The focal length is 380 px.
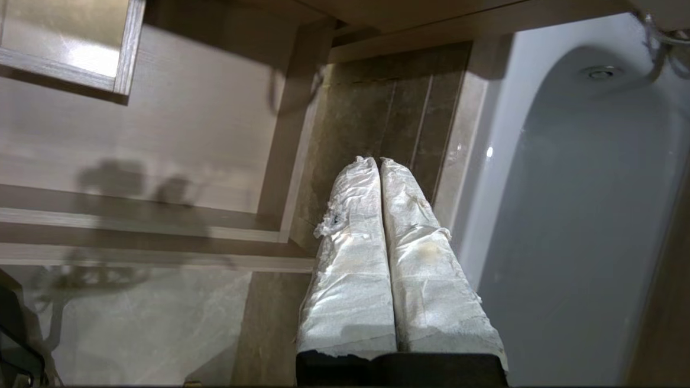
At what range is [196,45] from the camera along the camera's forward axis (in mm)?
540

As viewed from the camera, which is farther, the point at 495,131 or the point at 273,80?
the point at 273,80

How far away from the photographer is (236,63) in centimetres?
57.0

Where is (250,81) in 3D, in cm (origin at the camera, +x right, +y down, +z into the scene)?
(-14.6, -17.6, 58.4)

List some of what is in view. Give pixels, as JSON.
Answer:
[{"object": "white bathtub", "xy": [580, 216]}]

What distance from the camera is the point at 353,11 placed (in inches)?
17.54

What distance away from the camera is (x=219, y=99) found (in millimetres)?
569

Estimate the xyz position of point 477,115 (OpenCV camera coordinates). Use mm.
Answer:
(153, -91, 432)

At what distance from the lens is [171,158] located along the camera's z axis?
0.553 m

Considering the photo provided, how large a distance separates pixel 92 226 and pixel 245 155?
0.234 meters

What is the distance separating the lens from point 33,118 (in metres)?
0.472

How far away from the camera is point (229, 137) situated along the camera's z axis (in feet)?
1.920

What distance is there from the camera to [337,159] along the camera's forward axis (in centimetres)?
63.0

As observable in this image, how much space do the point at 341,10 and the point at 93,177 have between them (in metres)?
0.399

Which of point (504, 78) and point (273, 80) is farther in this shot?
point (273, 80)

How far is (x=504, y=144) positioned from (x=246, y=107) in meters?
0.380

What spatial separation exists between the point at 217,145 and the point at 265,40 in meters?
0.178
